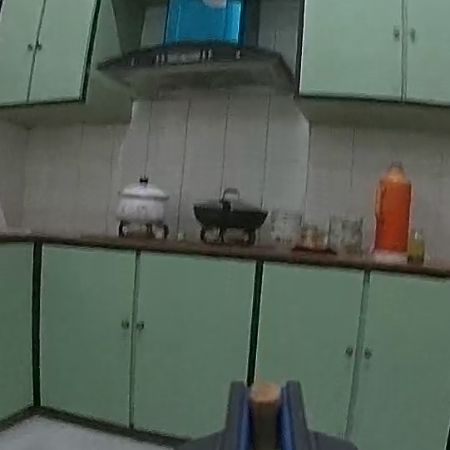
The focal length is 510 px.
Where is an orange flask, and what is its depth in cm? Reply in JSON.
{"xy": [396, 190], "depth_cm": 171.2}
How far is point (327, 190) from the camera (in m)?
2.252
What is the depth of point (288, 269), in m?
1.752
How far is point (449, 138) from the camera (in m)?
2.123
